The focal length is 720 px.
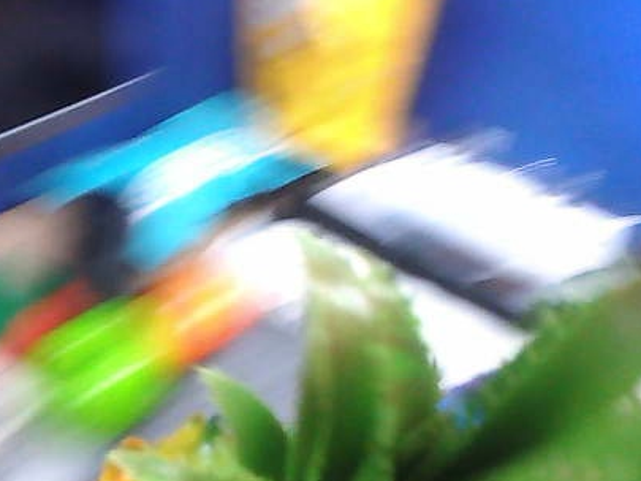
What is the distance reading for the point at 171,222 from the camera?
578mm

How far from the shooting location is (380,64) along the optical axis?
0.66 metres

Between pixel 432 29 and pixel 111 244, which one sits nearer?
pixel 111 244

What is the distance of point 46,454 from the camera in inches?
17.45

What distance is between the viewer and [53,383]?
0.44m

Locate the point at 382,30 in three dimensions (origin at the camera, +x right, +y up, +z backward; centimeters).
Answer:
(5.5, 18.9, -64.1)

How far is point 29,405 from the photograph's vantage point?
1.450 feet

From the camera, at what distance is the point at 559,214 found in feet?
1.80

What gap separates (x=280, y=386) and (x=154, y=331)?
0.304ft

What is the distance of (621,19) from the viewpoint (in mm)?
640

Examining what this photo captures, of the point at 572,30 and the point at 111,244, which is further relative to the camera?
the point at 572,30

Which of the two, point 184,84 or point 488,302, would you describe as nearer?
point 488,302

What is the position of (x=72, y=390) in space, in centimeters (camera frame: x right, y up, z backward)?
(-14.8, -8.9, -43.1)

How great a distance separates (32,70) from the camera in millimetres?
406

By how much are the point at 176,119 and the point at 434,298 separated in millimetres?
335

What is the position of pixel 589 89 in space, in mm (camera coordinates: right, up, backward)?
(255, 144, -683)

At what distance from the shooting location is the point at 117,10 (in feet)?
1.45

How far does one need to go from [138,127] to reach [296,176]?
0.526 ft

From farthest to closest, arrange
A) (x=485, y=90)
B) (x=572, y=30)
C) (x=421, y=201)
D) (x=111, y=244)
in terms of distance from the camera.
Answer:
1. (x=485, y=90)
2. (x=572, y=30)
3. (x=421, y=201)
4. (x=111, y=244)

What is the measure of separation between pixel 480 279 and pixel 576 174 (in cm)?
23.1

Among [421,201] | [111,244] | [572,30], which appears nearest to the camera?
[111,244]

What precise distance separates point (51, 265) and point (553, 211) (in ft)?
1.25

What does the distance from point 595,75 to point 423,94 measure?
0.613ft
